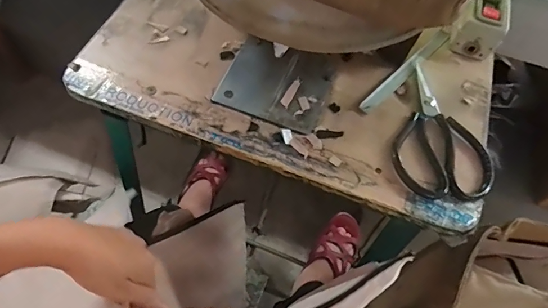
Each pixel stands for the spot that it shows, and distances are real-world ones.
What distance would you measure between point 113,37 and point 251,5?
274 millimetres

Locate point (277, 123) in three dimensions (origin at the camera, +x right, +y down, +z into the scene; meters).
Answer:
(0.003, -0.035, 0.444)

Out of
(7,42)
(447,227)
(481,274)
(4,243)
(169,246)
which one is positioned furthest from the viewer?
(7,42)

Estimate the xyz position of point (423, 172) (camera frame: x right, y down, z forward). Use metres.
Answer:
(0.159, 0.019, 0.428)

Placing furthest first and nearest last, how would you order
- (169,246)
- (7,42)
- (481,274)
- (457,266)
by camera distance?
(7,42) → (481,274) → (457,266) → (169,246)

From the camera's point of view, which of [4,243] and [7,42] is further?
[7,42]

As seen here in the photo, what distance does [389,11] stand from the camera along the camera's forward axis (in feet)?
0.84

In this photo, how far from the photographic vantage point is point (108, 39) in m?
0.47

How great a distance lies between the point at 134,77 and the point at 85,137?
0.85m

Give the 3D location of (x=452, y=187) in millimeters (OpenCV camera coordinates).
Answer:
(185, 35, 420)

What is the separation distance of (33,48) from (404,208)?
1.20m

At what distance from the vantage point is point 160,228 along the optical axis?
1.716 ft

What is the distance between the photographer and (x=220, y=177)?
0.98 meters

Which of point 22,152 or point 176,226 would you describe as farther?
point 22,152

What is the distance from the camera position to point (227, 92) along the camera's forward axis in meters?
0.45

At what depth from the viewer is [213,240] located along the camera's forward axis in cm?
57.7

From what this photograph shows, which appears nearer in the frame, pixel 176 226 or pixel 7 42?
pixel 176 226

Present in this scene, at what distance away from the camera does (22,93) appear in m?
1.19

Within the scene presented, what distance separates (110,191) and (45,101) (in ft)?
1.25

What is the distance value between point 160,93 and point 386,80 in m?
0.27

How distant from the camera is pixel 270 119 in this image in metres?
0.45

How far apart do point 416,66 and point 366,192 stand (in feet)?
0.63

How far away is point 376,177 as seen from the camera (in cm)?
42.4
